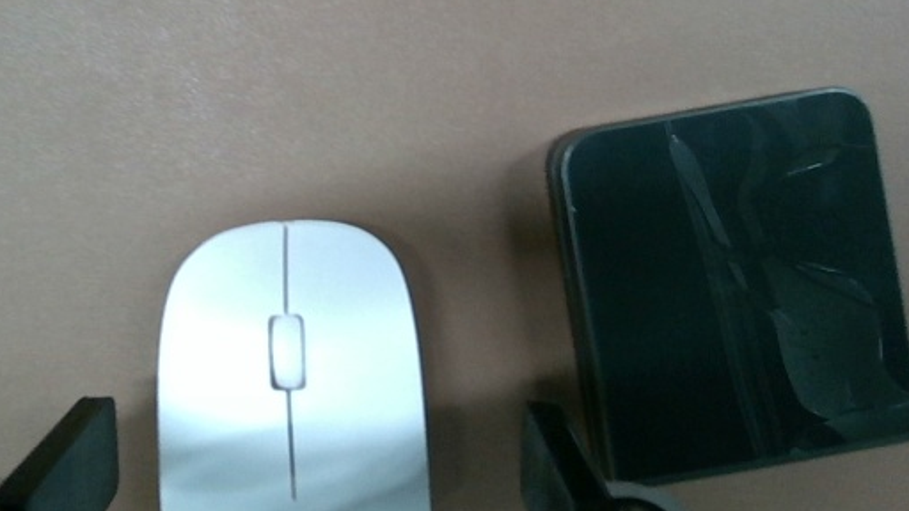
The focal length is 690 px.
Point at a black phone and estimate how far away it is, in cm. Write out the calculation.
Position in the image: (730, 283)
Opposite edges: (700, 109), (763, 467)
Size in the image = √((763 − 700)² + (467 − 109)²) = 364 px
Physical size ≈ 8.1 cm
Depth = focal length × physical size / size in the image = 690 × 8.1 / 364 = 15.4 cm
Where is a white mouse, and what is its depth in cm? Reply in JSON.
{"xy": [292, 405], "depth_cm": 14.2}
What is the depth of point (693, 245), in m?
0.153
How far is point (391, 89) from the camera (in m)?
0.168
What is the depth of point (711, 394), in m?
0.152
